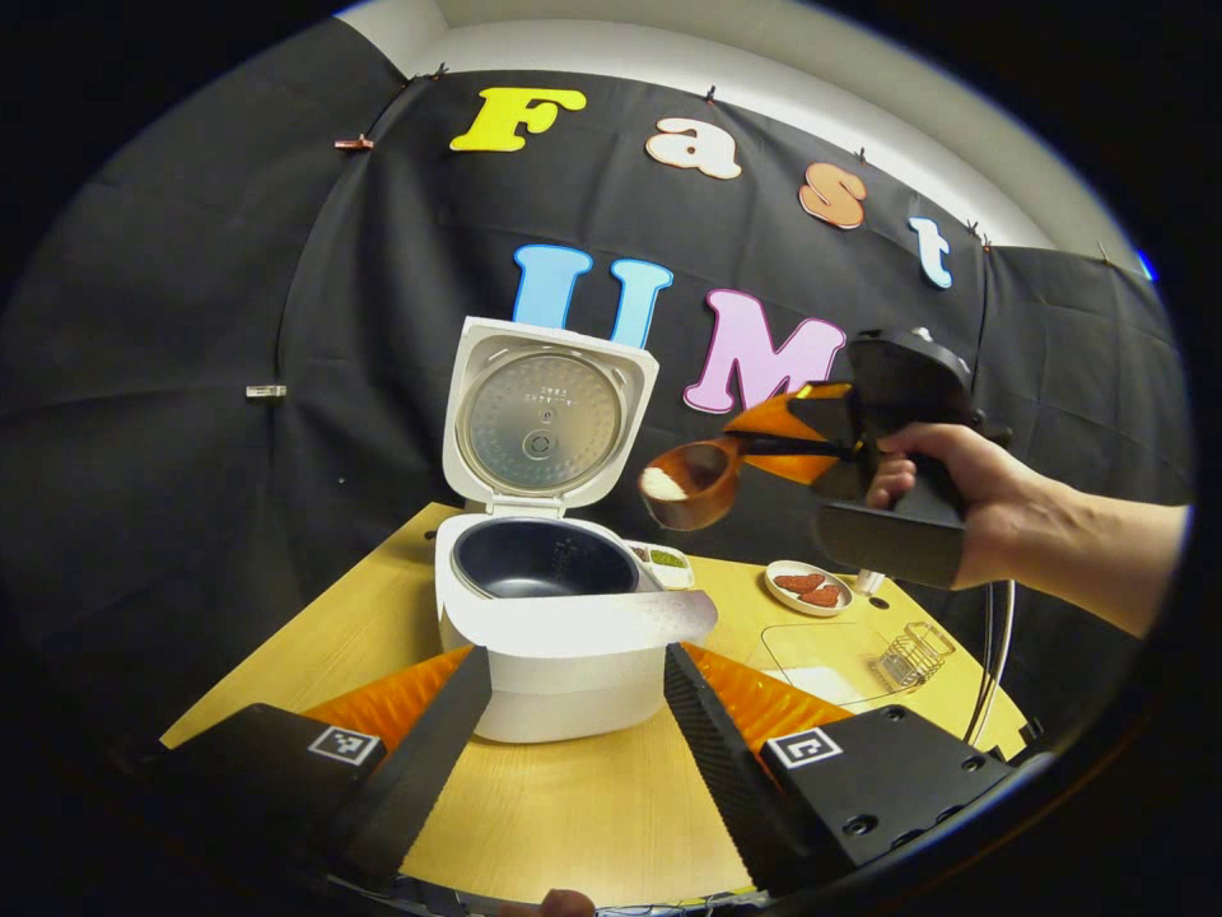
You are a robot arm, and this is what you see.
Prompt: If both were the same real size, which would look bigger in the photo: the open rice cooker or the raised lid?
Response: the open rice cooker

Prompt: Were the two exactly the same model, which would appear bigger in this gripper's view, the raised lid or the open rice cooker?
Response: the open rice cooker

Prompt: With a gradient filter shading the lower part of the frame, which of the raised lid or the open rice cooker receives heavier shading?
Response: the open rice cooker

